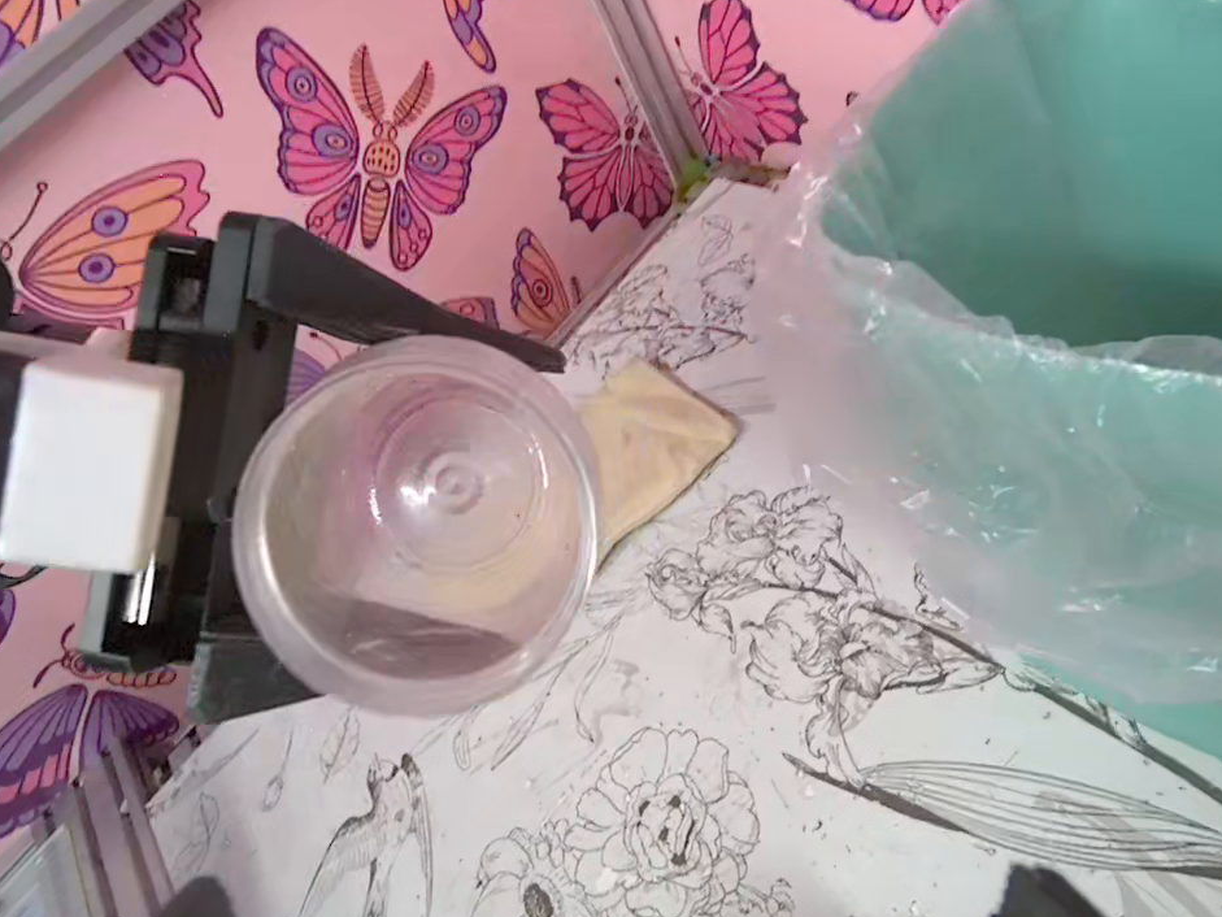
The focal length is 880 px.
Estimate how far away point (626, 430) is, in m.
0.68
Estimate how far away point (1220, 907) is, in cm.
35.8
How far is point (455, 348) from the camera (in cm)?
16.7
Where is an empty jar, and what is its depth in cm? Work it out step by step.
Location: (425, 529)
Opposite edges: (244, 483), (595, 568)
Size in pixels = √((595 - 244)² + (568 - 483)²) = 361 px
True size ≈ 6.7 cm
Depth = focal length × true size / size in pixels = 880 × 6.7 / 361 = 16.3 cm
